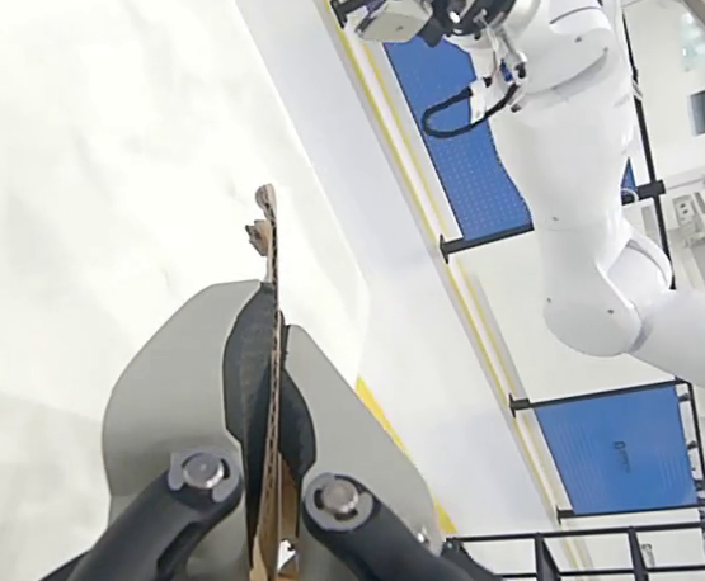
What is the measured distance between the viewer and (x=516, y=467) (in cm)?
401.2

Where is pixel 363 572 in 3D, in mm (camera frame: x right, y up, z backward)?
(2, -37, -78)

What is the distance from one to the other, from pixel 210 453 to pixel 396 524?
29 mm

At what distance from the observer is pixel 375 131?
3119 mm

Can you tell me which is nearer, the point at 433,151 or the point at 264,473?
the point at 264,473

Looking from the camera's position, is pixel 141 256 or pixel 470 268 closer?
pixel 141 256

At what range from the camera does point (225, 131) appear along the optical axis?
1.848 ft

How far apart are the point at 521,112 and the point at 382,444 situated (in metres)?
0.45

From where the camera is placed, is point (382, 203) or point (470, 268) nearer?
point (382, 203)

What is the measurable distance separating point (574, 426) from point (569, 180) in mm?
3764

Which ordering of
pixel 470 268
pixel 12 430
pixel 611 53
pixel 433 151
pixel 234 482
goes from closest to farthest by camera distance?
pixel 234 482 < pixel 12 430 < pixel 611 53 < pixel 433 151 < pixel 470 268

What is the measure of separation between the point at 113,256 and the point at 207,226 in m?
0.12

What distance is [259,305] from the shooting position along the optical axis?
125 millimetres

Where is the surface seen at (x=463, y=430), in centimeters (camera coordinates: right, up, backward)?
(56.5, -72.2, -316.7)

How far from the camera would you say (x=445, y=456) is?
2.82 metres

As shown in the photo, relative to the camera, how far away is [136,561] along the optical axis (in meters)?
0.07

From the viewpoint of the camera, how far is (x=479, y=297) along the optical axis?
3.81 m

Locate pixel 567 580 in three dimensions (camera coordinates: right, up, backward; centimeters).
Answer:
(99.8, -134.3, -282.6)

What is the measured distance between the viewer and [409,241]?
3164 mm

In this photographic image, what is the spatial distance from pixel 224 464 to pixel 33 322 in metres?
0.27

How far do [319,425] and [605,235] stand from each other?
53.8cm

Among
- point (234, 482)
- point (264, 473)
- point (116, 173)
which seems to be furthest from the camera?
point (116, 173)

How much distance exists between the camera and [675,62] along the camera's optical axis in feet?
19.49
